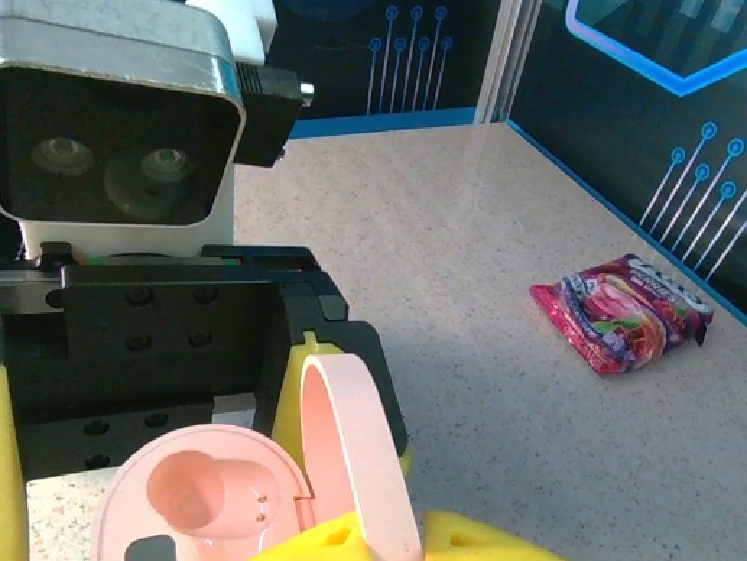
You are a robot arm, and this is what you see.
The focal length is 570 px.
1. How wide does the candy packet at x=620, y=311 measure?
5.1 inches.
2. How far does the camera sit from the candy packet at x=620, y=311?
19.8 inches.
